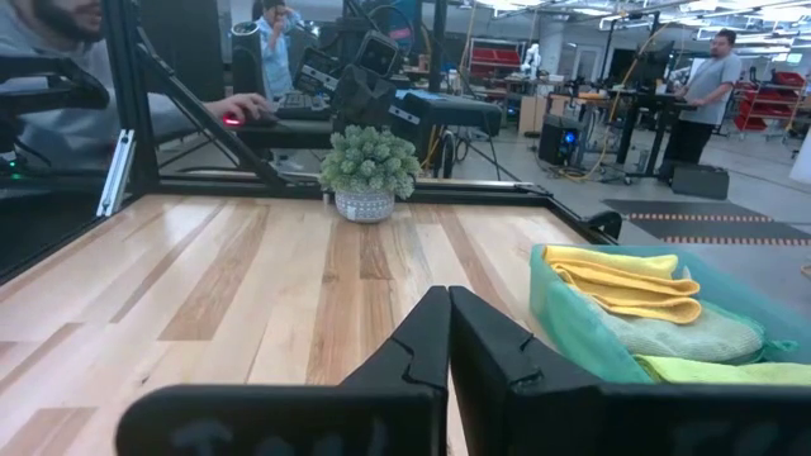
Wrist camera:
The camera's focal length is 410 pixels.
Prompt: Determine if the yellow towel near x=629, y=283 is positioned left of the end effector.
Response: No

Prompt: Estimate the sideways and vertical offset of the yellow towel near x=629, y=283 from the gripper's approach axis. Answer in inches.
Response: 8.2 inches right; 5.3 inches down

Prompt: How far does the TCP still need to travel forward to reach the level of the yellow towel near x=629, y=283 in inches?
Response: 10.3 inches

